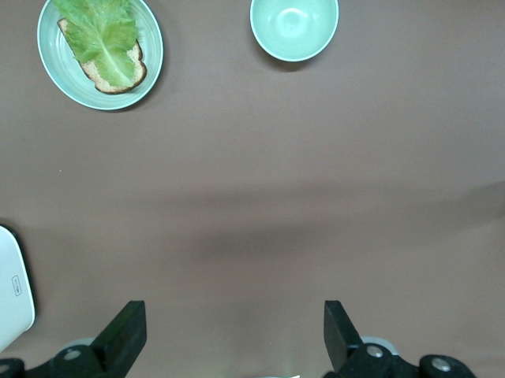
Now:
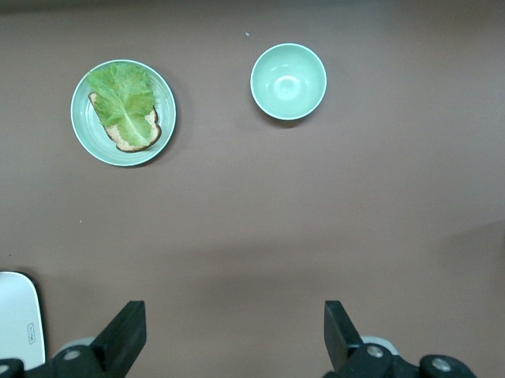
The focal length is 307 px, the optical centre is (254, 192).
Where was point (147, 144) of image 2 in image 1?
[131, 85]
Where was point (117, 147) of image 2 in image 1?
[96, 88]
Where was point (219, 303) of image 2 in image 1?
[212, 258]
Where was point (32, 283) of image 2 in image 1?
[13, 235]
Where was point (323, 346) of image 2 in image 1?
[315, 300]
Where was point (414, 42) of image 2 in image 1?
out of view
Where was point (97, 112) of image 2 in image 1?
[70, 44]
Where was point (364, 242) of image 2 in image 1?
[364, 199]
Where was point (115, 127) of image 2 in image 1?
[92, 63]
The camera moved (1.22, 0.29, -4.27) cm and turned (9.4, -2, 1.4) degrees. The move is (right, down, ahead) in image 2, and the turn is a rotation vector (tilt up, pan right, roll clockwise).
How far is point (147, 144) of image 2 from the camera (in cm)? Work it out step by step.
In image 1: (131, 85)
Lens distortion: small
Without the rotation = (131, 85) rotated by (-9.4, 2, -1.4) degrees = (146, 143)
Disparity in x = 146 - 147 = -1 px, too small to triangulate
Depth ≈ 57.7 cm
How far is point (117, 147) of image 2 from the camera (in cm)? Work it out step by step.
In image 1: (96, 88)
Lens distortion: small
Without the rotation = (96, 88) rotated by (-9.4, 2, -1.4) degrees = (113, 146)
Disparity in x = 113 - 117 = -4 px, too small to triangulate
Depth ≈ 58.5 cm
